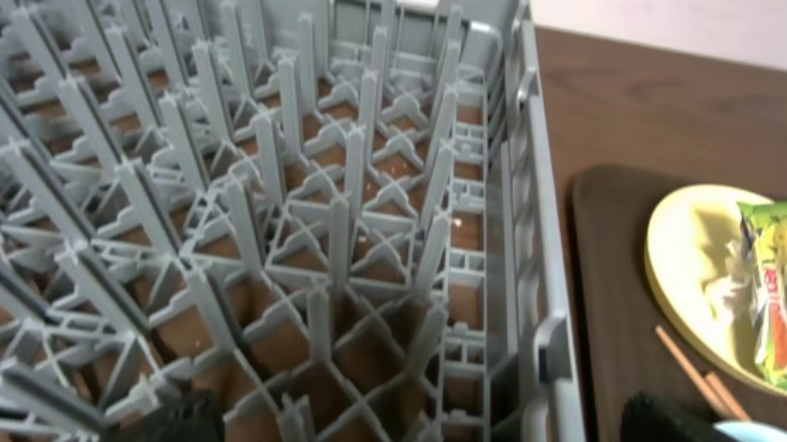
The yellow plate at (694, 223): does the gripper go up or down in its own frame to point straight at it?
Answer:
down
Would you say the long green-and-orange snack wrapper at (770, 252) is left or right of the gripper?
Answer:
right
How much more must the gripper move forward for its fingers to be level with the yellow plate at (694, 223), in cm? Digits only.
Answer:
28.0
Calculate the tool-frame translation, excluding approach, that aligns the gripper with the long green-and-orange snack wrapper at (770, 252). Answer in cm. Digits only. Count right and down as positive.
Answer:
(24.9, 6.7)
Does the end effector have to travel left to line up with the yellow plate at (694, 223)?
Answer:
nope
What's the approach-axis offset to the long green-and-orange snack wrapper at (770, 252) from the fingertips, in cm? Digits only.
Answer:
21.8
